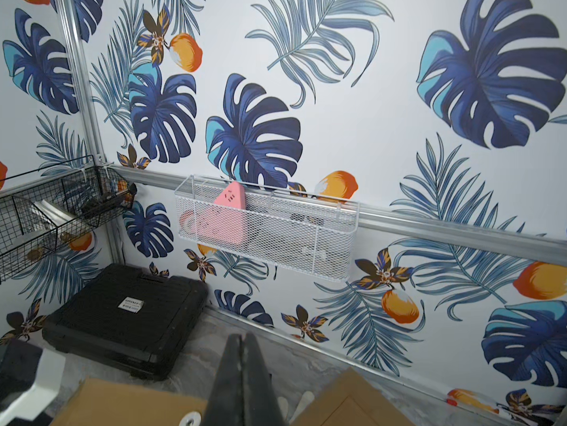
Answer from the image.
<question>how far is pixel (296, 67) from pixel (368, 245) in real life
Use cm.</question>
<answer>39 centimetres</answer>
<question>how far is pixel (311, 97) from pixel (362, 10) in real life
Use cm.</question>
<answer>15 centimetres</answer>
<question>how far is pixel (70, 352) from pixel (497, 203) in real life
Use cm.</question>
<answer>100 centimetres</answer>
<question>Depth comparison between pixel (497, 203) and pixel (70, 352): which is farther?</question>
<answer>pixel (70, 352)</answer>
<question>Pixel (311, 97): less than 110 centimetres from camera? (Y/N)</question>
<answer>Y</answer>
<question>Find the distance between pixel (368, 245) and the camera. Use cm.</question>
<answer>64 centimetres</answer>
